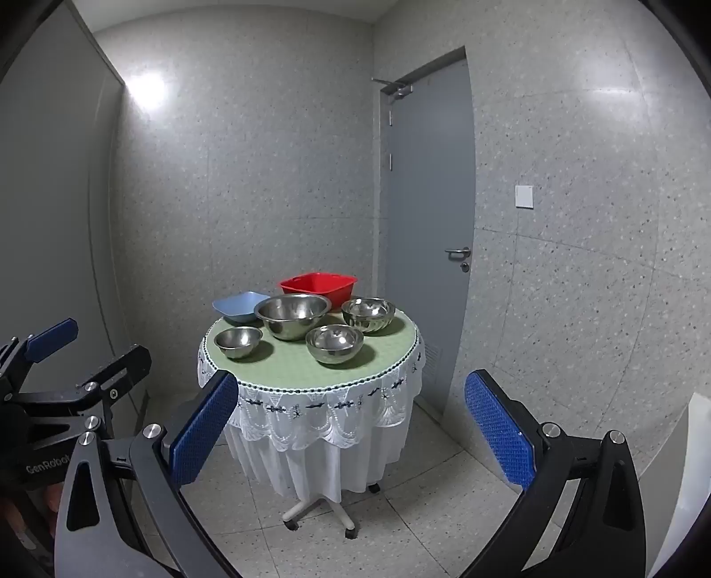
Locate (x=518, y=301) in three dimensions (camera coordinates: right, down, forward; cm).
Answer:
(64.3, 3.7, 91.1)

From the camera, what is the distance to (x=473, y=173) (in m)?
1.047

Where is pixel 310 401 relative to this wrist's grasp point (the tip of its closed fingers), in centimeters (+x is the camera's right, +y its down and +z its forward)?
(-8.0, 16.9, 35.1)

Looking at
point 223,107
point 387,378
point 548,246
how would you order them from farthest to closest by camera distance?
point 223,107 → point 548,246 → point 387,378

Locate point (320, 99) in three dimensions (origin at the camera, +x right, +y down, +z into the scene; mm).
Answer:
(-214, -1300, 1494)

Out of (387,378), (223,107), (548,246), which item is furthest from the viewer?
(223,107)

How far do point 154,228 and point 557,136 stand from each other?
6.478 feet

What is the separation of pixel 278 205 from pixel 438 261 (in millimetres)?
1000

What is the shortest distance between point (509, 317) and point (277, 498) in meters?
1.302

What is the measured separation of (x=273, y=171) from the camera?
1503 mm

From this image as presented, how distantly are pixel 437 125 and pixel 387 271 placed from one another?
1060mm

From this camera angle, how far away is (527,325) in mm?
877

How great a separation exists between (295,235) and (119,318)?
1268mm

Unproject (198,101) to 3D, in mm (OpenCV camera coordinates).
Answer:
(-942, -1172, 1162)

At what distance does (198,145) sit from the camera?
1.254 m

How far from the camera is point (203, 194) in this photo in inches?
53.37

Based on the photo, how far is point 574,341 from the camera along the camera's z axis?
682 millimetres

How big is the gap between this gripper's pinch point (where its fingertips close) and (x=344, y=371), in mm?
435

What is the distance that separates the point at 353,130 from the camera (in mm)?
1647

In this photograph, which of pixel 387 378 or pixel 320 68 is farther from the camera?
pixel 320 68

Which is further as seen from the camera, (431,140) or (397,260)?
(397,260)

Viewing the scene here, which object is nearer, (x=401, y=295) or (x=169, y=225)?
(x=169, y=225)

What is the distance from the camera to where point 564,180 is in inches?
25.08

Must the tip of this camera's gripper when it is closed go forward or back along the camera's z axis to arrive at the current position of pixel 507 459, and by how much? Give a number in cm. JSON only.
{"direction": "back", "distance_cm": 6.6}

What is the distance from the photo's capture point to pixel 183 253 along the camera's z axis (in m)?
1.381

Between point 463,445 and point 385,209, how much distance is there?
1.585 metres

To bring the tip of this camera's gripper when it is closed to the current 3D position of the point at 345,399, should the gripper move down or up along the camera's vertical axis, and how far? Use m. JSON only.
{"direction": "down", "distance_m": 0.171}
